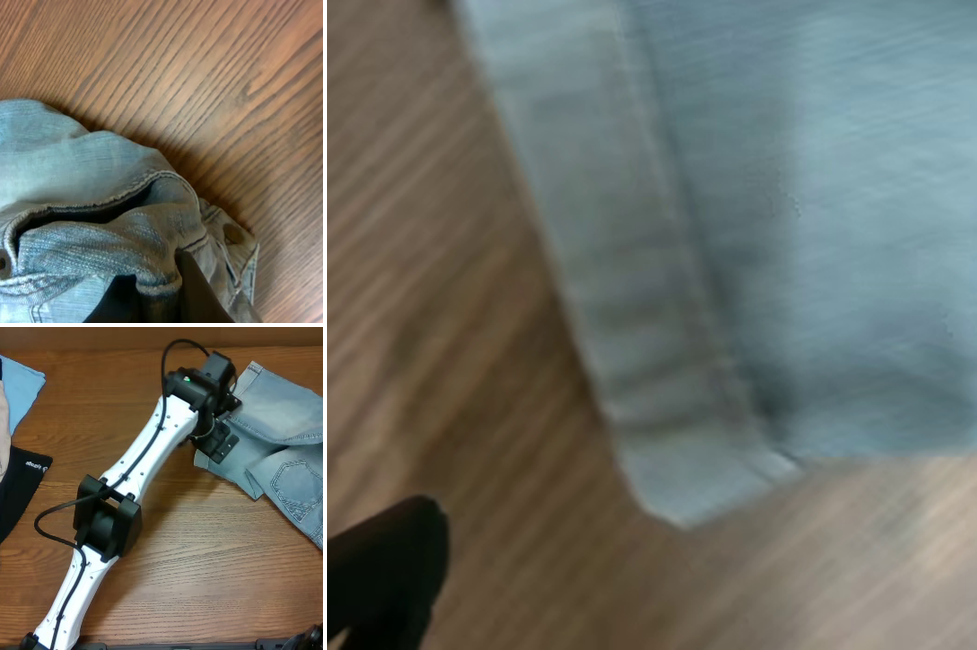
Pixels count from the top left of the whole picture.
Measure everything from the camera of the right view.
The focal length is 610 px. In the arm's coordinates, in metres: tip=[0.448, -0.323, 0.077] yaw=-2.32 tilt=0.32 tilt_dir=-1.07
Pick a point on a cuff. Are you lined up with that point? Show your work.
Cuff: pixel (675, 391)
Going straight down, the gripper lands at: (703, 391)
Error right in the image ≈ -0.008 m
Error up in the image ≈ 0.000 m
Image right, in the arm's axes = (cos(yaw), sin(yaw)) = (cos(-2.32), sin(-2.32)) = (-0.681, -0.732)
Image up, in the arm's axes = (-sin(yaw), cos(yaw)) = (0.732, -0.681)
Move = error right · image right + error up · image up = -0.008 · (-0.681, -0.732) + 0.000 · (0.732, -0.681) = (0.005, 0.006) m
New position = tip + move = (0.448, -0.323) + (0.005, 0.006) = (0.453, -0.317) m
Distance to move = √(0.005² + 0.006²) = 0.008 m
Lined up (within 0.02 m)? 0.008 < 0.02, so yes
